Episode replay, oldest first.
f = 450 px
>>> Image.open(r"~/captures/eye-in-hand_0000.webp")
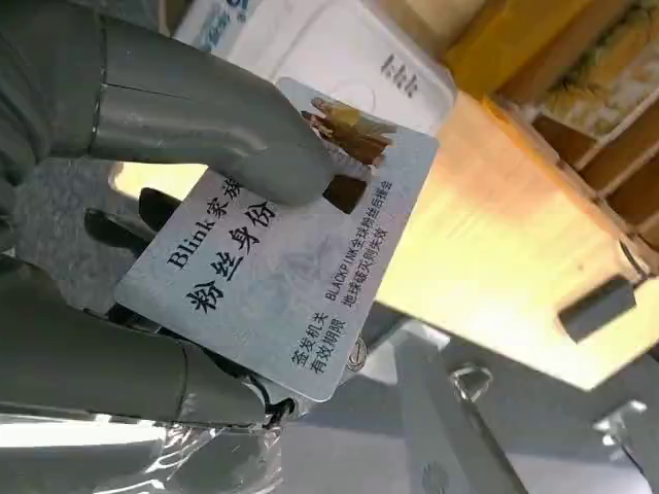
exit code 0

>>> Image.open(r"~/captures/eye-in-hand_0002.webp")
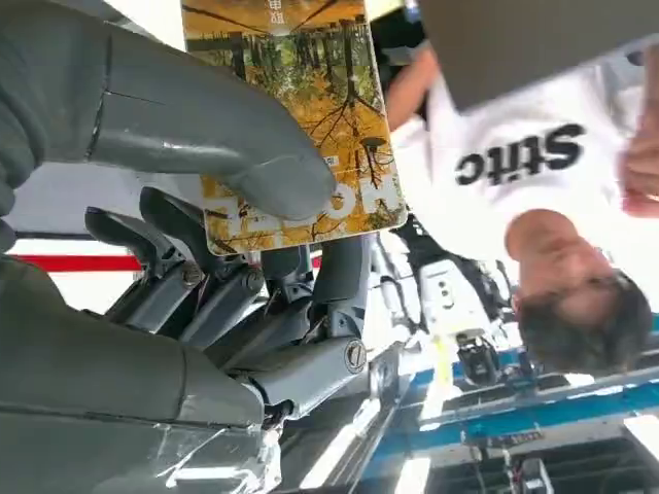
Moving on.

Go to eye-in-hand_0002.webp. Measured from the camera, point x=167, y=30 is 51.0 centimetres away.
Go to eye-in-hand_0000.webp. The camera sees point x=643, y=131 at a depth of 19.4 centimetres.
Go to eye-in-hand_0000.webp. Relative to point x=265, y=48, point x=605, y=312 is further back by 25.2 centimetres.
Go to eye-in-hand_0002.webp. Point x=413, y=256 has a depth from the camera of 228.0 centimetres.
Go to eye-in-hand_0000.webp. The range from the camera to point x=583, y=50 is 17.7 centimetres.
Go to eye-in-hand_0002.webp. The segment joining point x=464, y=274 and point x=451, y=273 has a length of 6.3 centimetres.
